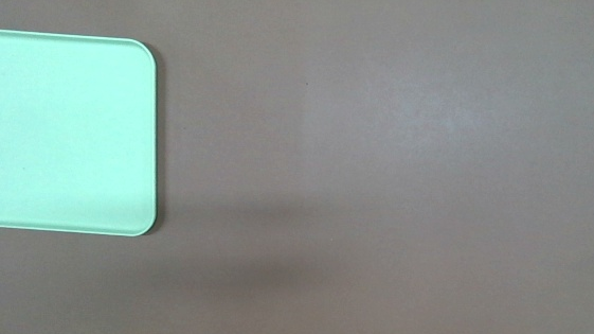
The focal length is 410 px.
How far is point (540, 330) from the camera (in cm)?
60.1
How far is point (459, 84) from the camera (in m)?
0.545
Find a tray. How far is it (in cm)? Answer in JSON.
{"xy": [76, 93], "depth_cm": 55.5}
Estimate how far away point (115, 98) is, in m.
0.554
